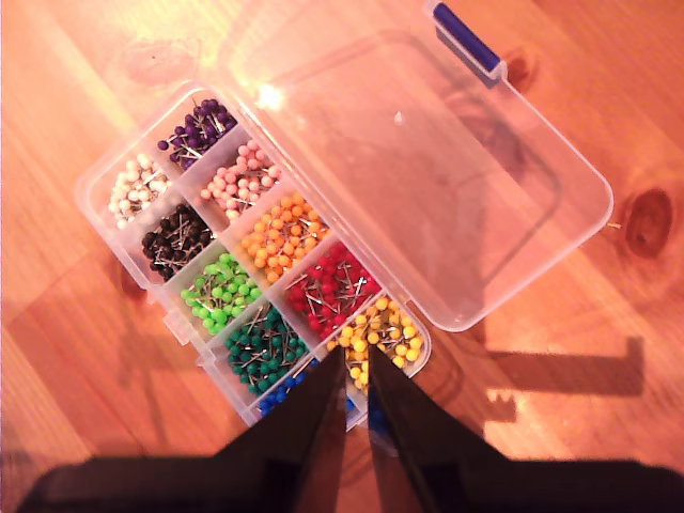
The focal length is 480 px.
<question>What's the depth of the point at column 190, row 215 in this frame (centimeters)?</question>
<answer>Depth: 17.8 cm.</answer>
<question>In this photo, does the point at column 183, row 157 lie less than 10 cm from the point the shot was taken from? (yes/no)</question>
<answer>no</answer>
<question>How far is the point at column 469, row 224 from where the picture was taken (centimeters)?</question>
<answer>17.0 cm from the camera.</answer>
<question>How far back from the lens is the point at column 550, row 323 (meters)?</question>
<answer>It's roughly 0.165 m from the lens.</answer>
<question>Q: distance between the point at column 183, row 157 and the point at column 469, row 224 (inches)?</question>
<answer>I'd say 4.2 in.</answer>
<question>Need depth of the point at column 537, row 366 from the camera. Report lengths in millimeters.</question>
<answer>Its depth is about 165 mm.</answer>
